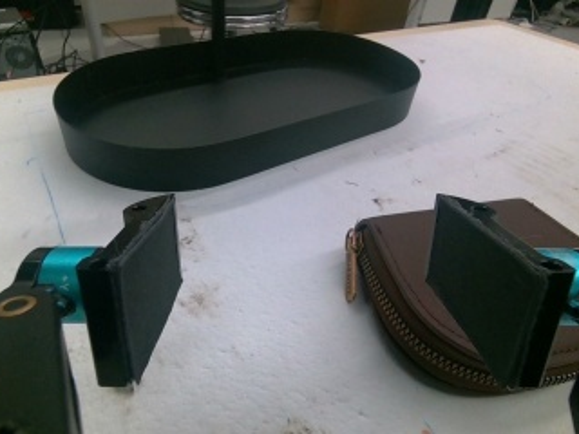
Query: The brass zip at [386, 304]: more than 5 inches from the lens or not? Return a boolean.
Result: True
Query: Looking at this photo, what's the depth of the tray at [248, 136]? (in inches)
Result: 9.0 inches from the camera.
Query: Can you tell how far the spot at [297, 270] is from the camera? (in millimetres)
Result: It's about 191 millimetres away.
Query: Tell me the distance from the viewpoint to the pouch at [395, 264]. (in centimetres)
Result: That's 16.6 centimetres.
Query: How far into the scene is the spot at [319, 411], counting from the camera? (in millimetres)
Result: Looks like 142 millimetres.
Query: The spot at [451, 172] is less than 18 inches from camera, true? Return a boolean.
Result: True
